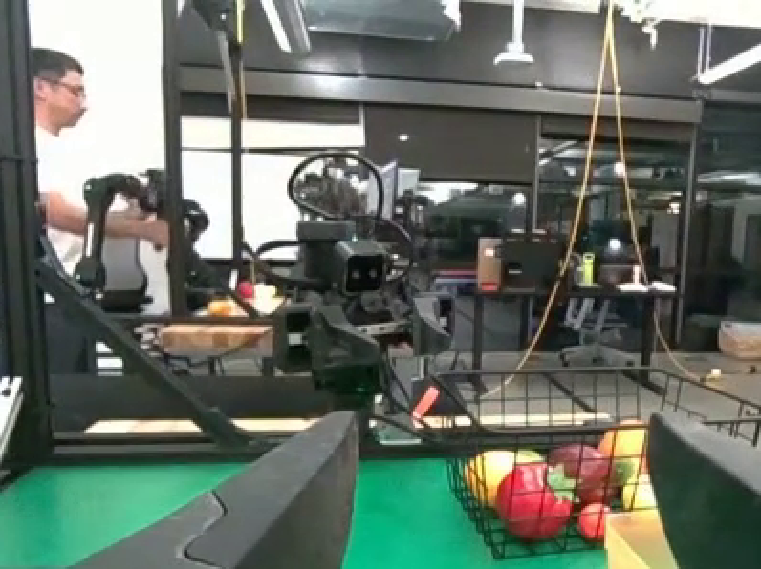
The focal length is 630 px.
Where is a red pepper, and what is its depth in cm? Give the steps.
Position in the image: (532, 505)
Edge pixels: (496, 498), (570, 504)
Apparent size = sqrt((570 - 496)^2 + (504 - 498)^2) = 74 px
True size ≈ 6.5 cm
Depth = focal length * true size / apparent size = 630 * 6.5 / 74 = 55.3 cm
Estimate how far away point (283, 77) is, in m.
4.162
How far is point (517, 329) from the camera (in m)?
4.630
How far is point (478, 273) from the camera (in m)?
4.138
